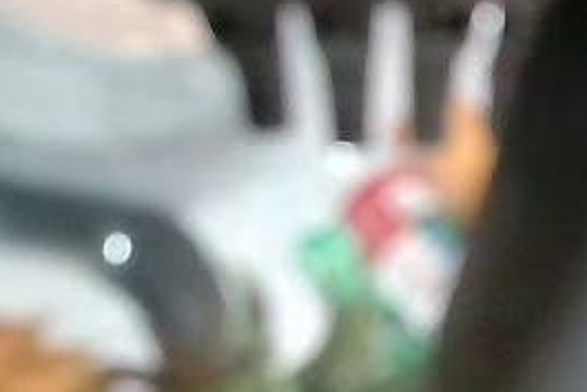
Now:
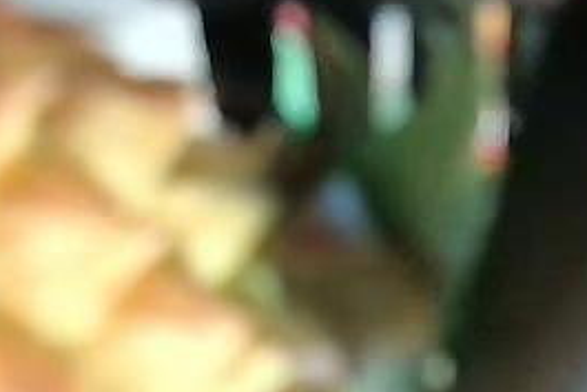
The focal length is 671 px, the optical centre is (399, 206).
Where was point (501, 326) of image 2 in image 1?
on the gripper
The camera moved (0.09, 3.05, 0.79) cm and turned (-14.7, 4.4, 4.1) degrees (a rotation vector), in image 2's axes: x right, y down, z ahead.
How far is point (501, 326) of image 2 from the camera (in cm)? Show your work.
In image 1: it moves with the camera, so can't triangulate
Depth by eye ~ 7.2 cm
